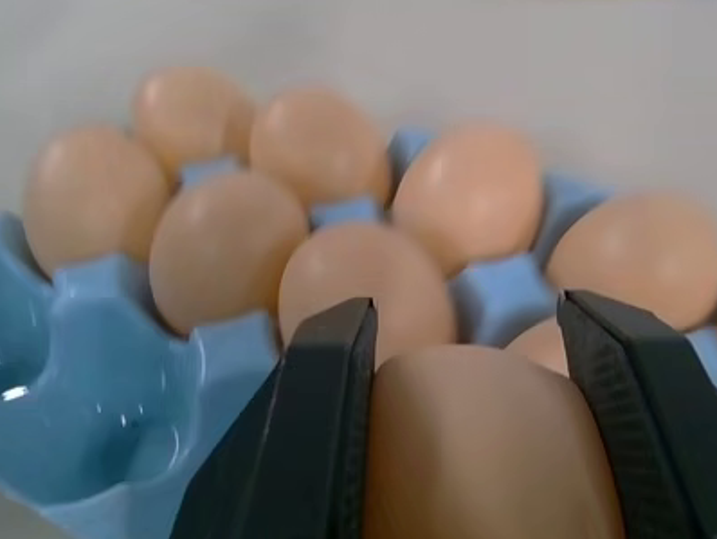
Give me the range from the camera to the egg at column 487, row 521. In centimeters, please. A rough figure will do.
About 7 cm from the camera.

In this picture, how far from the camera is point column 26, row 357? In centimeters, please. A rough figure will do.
21 cm or so.

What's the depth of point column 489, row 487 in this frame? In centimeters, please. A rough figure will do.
7 cm.

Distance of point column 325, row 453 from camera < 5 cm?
no

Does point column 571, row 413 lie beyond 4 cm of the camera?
yes

